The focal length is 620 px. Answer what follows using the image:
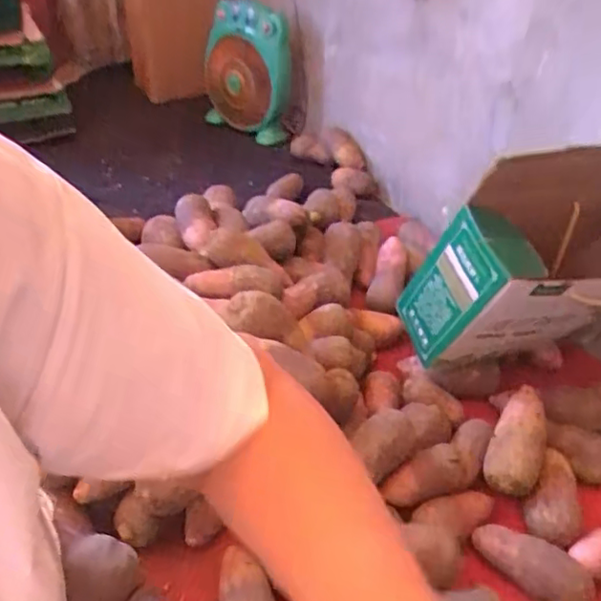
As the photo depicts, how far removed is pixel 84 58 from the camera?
68.02 inches

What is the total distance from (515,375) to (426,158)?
53.6 cm

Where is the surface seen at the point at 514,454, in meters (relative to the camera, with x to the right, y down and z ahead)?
(0.296, 0.213, 0.867)

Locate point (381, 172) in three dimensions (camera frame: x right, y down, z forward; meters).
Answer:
(0.192, -0.303, 1.462)

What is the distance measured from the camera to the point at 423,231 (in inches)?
55.26

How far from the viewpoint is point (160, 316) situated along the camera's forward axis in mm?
268

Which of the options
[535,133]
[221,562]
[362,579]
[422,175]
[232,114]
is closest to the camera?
[362,579]

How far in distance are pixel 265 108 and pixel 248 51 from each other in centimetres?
14.1

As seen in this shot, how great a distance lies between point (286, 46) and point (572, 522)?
1.064 m

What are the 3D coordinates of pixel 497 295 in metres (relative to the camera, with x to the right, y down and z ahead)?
(0.256, -0.006, 0.811)

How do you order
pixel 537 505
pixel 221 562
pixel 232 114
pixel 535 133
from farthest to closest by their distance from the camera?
pixel 232 114, pixel 535 133, pixel 537 505, pixel 221 562

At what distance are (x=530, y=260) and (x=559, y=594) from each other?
43.7 centimetres

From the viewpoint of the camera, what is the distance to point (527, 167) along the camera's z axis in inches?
31.24

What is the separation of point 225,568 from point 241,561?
0.79 inches

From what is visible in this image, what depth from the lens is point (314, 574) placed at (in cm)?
26.0

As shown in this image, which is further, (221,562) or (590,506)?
(590,506)

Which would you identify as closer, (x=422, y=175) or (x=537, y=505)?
(x=537, y=505)

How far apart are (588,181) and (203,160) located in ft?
3.638

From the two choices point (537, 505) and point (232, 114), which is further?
point (232, 114)

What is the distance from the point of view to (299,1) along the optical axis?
51.79 inches

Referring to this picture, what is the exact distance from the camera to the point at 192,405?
28.2cm

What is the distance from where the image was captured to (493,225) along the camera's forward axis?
85.1cm

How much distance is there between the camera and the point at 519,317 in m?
0.869
